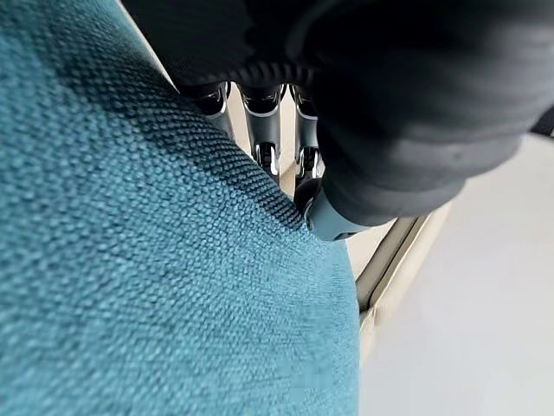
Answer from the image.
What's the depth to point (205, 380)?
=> Estimated at 75 millimeters.
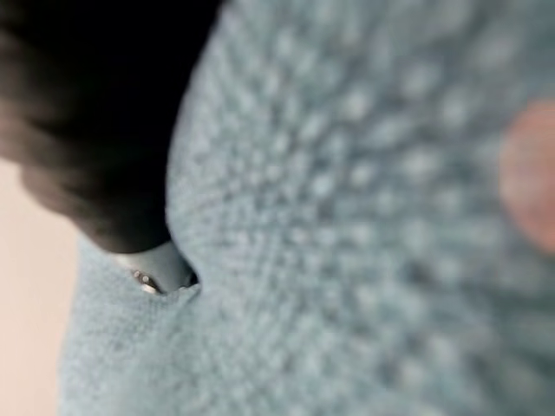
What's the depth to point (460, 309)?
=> Estimated at 36 millimeters.
